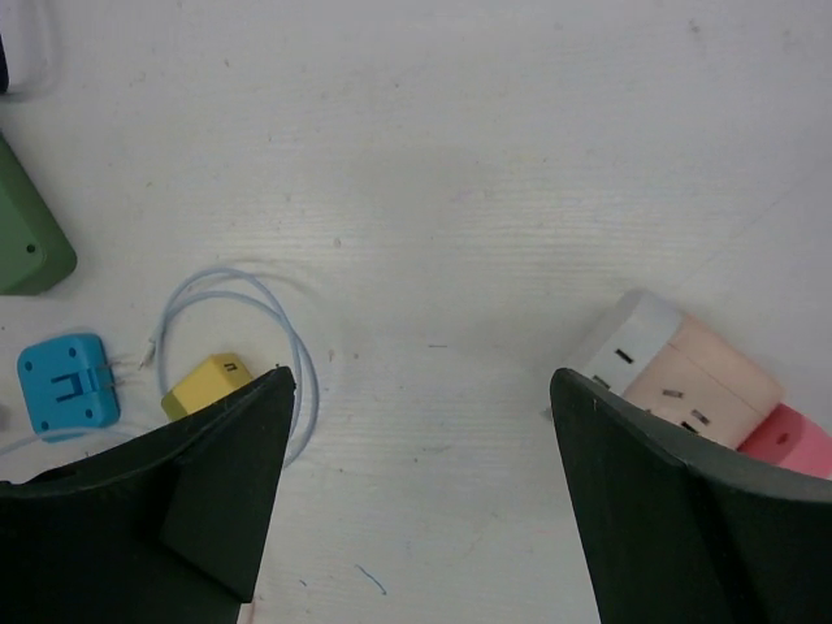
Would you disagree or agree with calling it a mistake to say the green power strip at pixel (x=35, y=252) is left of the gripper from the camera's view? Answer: disagree
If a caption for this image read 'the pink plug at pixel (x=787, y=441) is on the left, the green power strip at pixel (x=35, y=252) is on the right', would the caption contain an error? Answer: yes
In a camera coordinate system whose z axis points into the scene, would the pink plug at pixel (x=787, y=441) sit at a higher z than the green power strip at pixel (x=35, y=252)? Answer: no
